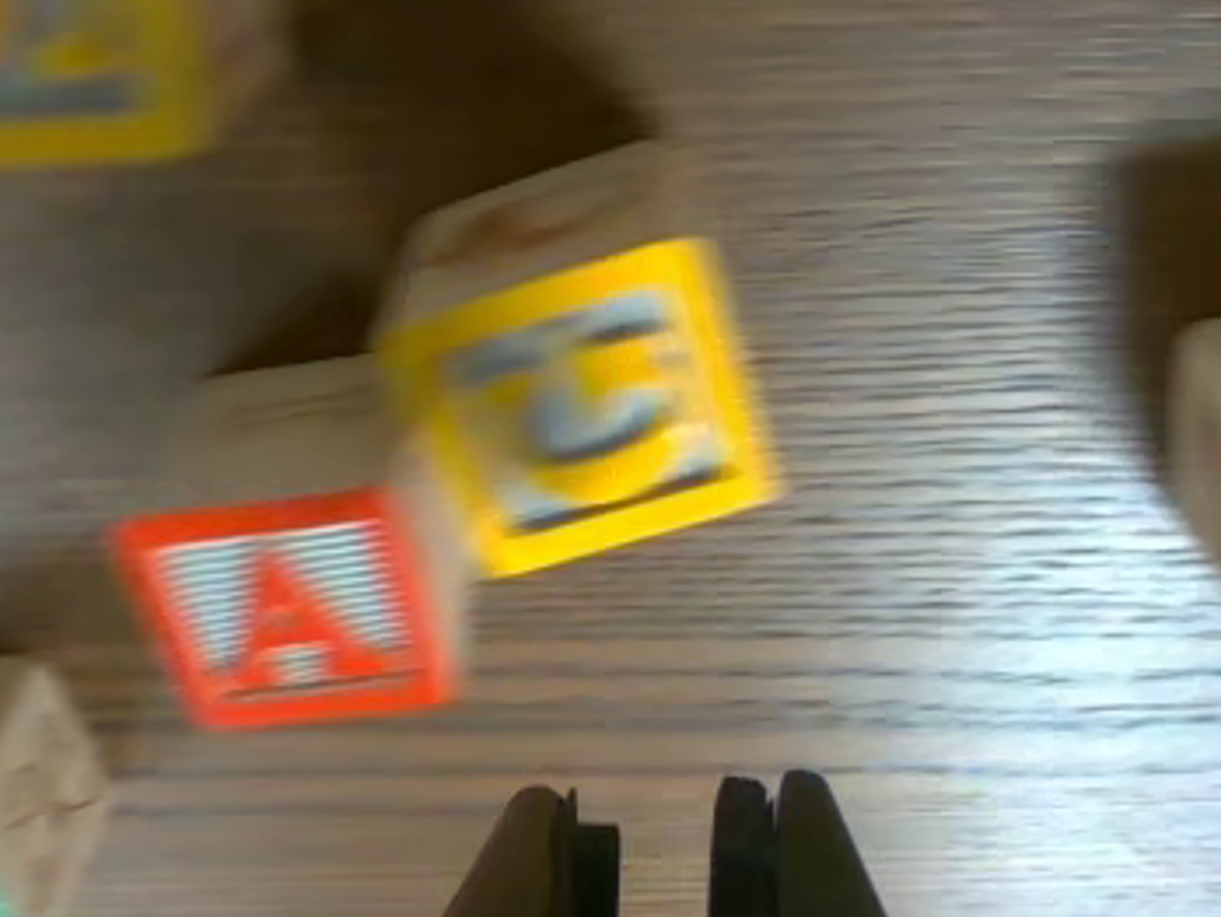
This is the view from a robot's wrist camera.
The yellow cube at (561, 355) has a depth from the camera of 105 mm.
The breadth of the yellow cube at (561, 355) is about 32 mm.
